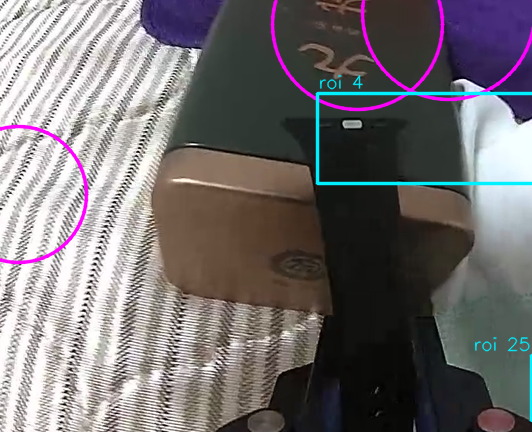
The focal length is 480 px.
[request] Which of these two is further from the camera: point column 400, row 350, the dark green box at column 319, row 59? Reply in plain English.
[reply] The dark green box at column 319, row 59 is the more distant one.
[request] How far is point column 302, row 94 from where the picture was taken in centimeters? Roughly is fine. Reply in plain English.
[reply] Approximately 12 cm.
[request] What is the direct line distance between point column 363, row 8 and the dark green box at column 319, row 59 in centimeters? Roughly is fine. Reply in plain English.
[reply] 3 cm
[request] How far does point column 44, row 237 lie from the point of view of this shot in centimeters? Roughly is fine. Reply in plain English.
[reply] I'd say 16 cm.
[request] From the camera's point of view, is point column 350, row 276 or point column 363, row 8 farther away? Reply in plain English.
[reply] point column 363, row 8
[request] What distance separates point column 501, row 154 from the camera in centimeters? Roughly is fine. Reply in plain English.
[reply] About 13 cm from the camera.
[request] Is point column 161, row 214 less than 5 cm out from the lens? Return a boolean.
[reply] false
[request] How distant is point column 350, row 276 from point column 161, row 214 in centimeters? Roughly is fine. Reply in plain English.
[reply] About 5 cm apart.
